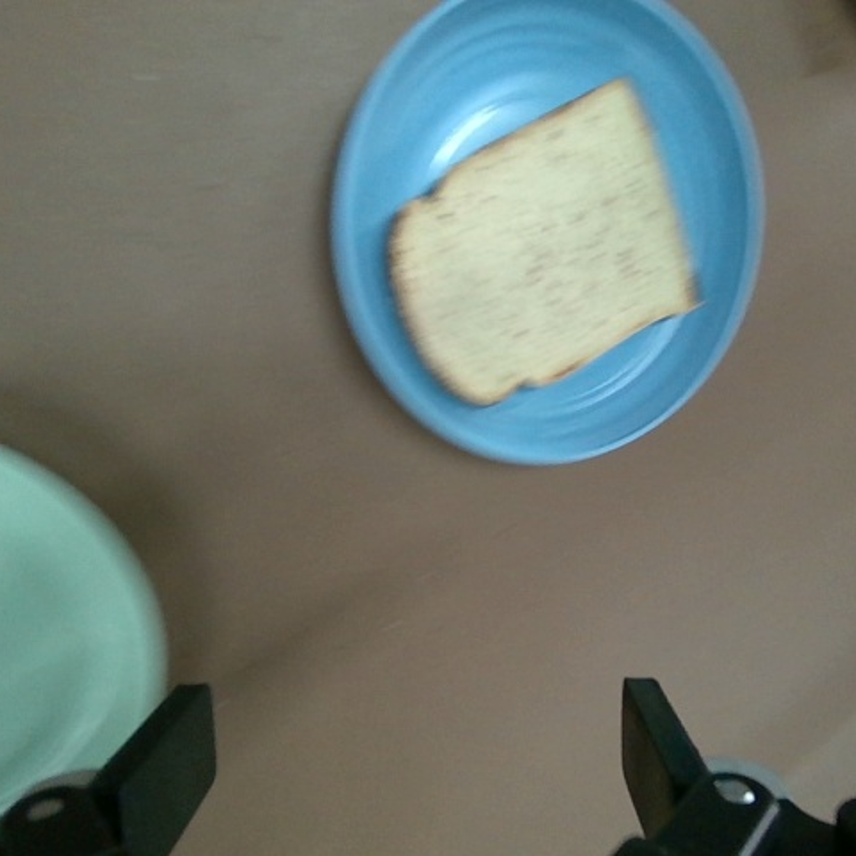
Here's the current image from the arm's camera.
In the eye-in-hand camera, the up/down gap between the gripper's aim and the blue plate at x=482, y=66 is 20.1cm up.
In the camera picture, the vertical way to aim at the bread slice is up.
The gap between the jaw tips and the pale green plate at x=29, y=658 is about 19.0cm.
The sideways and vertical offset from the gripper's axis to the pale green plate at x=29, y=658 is 15.9cm left and 3.3cm down.
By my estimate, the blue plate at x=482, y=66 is 28.0cm from the camera.
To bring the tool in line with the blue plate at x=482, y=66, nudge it right.
